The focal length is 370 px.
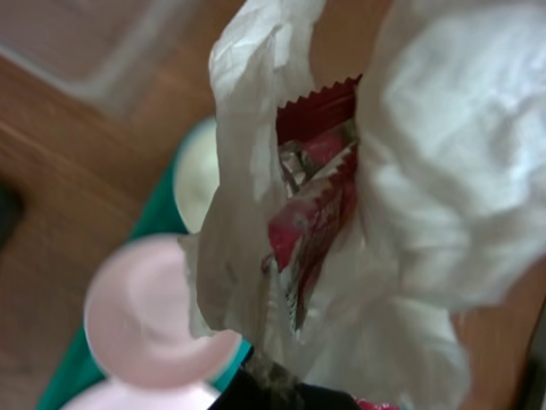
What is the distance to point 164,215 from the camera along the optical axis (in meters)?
0.33

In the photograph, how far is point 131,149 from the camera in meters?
0.34

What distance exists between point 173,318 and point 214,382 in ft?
0.28

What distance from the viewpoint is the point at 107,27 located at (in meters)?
0.34

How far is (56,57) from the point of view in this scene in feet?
1.09

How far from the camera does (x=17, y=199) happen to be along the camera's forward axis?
1.052 feet

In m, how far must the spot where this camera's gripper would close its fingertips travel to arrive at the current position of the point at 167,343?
0.22

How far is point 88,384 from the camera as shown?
31.4cm

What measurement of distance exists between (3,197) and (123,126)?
4.45 inches

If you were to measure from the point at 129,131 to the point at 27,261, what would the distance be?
0.458 ft

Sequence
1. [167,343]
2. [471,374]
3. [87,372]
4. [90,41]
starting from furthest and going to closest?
[471,374] > [90,41] > [87,372] > [167,343]

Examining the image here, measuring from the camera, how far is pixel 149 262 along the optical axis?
0.29 m

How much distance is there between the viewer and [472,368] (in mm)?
378

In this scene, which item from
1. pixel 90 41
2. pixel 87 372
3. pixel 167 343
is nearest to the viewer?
pixel 167 343

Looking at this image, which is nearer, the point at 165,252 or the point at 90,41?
the point at 165,252

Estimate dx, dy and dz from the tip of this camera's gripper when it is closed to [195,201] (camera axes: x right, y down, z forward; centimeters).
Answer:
(-6.5, -3.7, 20.3)

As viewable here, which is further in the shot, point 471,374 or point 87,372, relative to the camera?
point 471,374

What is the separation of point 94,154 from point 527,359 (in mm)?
490

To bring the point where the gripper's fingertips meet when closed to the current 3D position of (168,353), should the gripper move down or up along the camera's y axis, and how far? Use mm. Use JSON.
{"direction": "down", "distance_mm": 81}

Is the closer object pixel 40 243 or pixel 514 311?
pixel 40 243

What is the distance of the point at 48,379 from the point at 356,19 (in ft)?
1.46

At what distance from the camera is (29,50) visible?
329mm

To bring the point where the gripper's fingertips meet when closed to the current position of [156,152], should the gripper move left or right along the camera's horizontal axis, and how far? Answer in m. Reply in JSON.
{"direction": "left", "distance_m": 0.109}

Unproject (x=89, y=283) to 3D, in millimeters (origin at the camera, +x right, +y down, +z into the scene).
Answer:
(-159, 68, 325)

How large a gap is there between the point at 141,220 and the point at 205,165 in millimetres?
82

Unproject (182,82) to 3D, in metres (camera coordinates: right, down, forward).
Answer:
(-0.085, -0.115, 0.350)

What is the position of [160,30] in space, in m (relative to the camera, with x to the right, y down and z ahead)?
(-0.105, -0.164, 0.349)
